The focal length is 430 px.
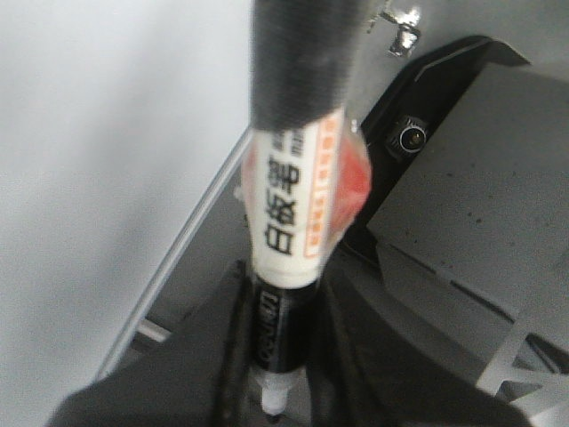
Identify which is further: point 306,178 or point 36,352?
point 36,352

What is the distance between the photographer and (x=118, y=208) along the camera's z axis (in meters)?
0.28

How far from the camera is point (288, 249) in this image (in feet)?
0.29

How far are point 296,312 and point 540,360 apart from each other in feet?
1.49

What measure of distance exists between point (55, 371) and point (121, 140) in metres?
0.19

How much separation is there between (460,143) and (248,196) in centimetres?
73.7

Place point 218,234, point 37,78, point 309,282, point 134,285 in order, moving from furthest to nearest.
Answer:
1. point 218,234
2. point 134,285
3. point 37,78
4. point 309,282

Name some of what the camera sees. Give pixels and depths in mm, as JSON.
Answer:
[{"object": "marker", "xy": [293, 205], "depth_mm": 83}]

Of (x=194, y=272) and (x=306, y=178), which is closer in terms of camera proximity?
(x=306, y=178)

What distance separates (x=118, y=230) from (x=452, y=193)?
1.839ft

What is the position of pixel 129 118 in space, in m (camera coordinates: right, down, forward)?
(-0.087, -0.042, 0.244)

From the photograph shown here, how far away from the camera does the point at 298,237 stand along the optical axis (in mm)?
87

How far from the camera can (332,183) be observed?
0.279 feet

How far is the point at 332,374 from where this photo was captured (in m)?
0.08

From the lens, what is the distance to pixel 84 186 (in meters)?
0.25

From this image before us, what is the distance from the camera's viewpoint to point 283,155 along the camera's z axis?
78mm

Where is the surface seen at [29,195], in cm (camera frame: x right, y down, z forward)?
(-12.9, 0.1, 22.3)

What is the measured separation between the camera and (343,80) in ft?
0.24
